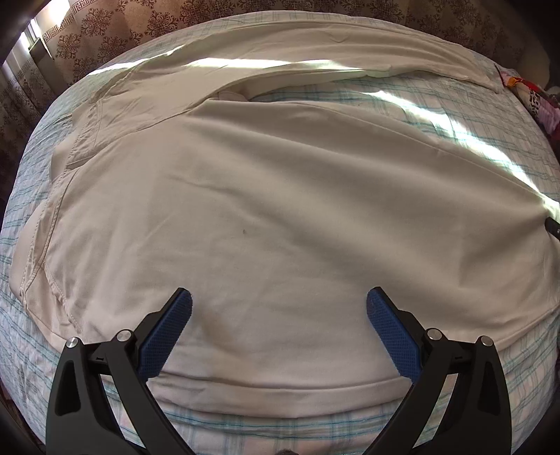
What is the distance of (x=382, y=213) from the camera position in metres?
0.12

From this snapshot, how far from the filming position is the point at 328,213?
0.12 meters

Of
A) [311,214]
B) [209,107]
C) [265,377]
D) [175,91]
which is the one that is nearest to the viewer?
[265,377]

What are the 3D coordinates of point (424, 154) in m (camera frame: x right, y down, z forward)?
(0.111, -0.057, 0.129)

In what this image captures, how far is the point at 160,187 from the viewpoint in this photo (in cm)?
13.9

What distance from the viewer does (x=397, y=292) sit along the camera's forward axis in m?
0.11

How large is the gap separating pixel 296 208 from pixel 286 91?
0.436ft

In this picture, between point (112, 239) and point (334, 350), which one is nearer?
point (334, 350)

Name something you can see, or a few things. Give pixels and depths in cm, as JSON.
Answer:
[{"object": "blue plaid sheet", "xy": [402, 102], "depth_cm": 17.0}]

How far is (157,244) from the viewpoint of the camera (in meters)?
0.12

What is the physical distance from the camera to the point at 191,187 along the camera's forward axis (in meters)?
0.14

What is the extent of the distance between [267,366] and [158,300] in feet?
0.25

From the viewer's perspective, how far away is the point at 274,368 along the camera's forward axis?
10.0cm

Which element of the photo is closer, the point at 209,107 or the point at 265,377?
the point at 265,377

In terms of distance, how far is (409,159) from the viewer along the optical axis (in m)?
0.13

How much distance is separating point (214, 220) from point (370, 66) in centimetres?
24.2

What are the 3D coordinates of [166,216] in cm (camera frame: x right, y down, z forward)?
(-7.4, -0.9, 13.1)

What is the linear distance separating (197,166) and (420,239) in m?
0.16
